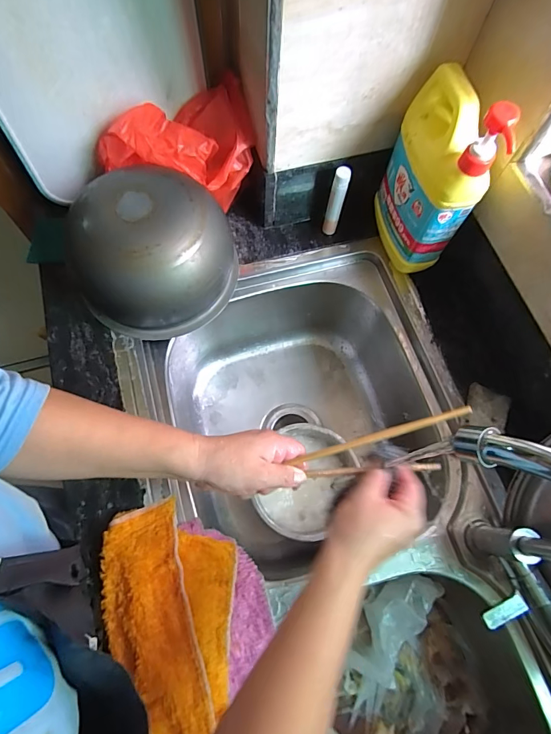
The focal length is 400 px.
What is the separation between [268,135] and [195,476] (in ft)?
1.341

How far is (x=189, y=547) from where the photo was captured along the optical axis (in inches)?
17.83

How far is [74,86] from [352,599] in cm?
66.1

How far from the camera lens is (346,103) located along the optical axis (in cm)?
47.7

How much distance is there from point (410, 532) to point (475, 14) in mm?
542

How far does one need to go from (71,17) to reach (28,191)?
0.284 meters

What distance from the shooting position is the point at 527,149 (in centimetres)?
42.8

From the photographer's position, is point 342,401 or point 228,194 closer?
point 228,194

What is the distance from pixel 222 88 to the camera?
1.770 ft

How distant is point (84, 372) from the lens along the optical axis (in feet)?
1.752

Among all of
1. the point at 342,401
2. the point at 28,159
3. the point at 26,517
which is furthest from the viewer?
the point at 342,401

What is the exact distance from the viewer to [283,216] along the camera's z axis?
61.7 cm

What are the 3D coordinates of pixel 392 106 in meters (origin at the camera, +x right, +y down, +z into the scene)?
(0.149, -0.331, 0.503)

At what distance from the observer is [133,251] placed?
46.3 cm

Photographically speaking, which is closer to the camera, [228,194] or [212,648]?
[212,648]

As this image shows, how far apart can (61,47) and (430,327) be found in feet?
1.926

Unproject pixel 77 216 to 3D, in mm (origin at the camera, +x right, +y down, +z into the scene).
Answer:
(-254, -193, 508)

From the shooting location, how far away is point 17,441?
32.7 centimetres

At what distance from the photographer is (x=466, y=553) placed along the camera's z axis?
0.482 meters

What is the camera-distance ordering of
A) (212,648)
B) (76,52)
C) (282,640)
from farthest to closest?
1. (76,52)
2. (212,648)
3. (282,640)

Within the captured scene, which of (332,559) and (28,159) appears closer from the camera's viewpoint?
(332,559)

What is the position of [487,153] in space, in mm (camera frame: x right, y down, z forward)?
(220, -222, 412)

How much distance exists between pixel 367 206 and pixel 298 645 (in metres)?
0.581
